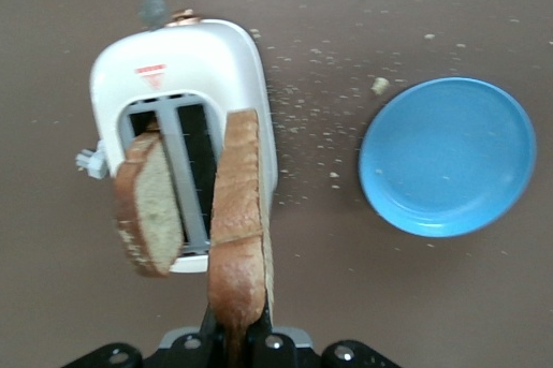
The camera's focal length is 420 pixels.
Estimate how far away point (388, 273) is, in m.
0.561
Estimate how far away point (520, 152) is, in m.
0.480
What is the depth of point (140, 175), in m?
0.308
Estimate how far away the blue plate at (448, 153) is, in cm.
47.8
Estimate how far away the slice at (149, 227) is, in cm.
32.9
